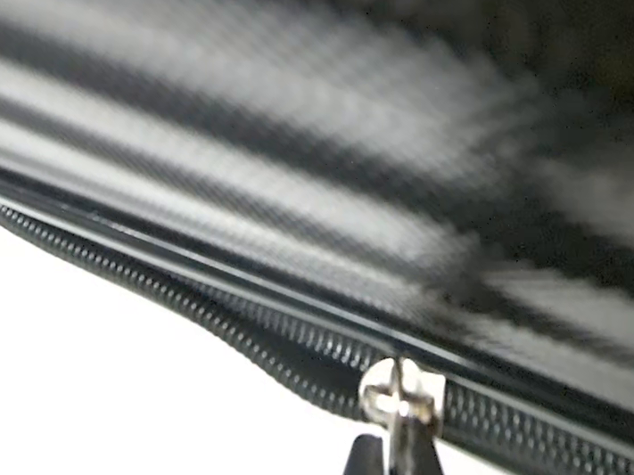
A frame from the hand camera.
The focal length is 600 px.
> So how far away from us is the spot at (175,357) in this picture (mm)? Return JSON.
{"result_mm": 224}
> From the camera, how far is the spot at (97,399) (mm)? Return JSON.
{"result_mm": 225}
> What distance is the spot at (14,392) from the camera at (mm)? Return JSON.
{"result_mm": 231}
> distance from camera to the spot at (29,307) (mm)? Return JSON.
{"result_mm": 240}
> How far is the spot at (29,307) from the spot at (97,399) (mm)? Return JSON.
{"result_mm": 44}
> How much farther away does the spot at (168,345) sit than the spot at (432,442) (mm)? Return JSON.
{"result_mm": 130}
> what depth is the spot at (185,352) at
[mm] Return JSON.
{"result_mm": 224}
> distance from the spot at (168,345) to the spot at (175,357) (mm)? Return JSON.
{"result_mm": 5}
